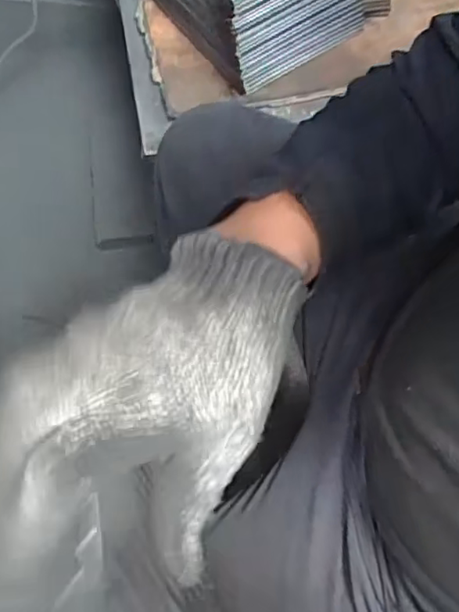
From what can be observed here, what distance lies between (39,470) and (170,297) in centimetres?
9.5

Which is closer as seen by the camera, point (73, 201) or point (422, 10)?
point (422, 10)

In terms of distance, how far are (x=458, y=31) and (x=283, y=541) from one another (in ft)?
1.439

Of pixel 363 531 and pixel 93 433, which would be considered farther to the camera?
pixel 363 531

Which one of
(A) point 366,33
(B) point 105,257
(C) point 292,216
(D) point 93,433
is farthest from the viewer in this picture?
(B) point 105,257

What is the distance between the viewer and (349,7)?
70.8cm

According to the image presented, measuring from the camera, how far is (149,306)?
0.276 m

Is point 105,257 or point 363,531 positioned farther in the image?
point 105,257

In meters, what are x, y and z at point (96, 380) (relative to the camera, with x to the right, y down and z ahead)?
(-0.054, 0.030, 0.252)

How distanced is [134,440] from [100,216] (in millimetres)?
1072

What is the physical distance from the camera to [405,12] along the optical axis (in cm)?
75.3

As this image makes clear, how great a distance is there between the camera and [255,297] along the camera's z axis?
0.285m

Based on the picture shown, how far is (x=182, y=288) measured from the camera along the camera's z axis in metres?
0.286

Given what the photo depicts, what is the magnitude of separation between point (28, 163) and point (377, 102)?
3.387 ft

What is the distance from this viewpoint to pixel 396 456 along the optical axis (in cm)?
40.3

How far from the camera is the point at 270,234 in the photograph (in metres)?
0.331

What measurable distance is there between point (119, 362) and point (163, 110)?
1.709 feet

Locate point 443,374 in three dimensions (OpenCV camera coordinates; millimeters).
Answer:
(127, 40, 374)

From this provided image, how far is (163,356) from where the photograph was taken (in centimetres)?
25.7

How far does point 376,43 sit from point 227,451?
0.647 metres

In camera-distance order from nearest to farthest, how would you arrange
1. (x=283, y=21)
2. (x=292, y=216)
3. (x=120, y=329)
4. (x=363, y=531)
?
1. (x=120, y=329)
2. (x=292, y=216)
3. (x=363, y=531)
4. (x=283, y=21)

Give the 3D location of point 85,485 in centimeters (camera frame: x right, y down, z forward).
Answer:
(-5.2, 6.5, 22.6)

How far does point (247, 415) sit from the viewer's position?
27.6 centimetres
